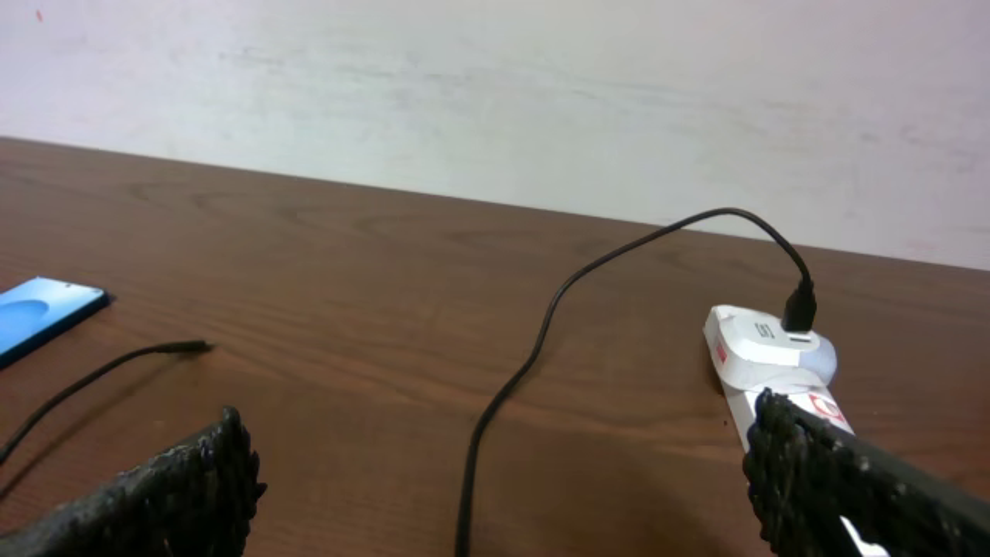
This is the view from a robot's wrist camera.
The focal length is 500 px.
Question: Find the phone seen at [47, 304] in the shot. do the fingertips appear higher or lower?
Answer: The fingertips are lower in the shot.

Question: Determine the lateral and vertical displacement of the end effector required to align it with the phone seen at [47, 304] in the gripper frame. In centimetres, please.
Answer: Move 34.0 cm to the left and 10.6 cm down.

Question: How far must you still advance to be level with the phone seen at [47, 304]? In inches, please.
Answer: 10.3 in from the fingertips.

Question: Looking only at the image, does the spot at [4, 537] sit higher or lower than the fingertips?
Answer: The spot at [4, 537] is lower in the image.

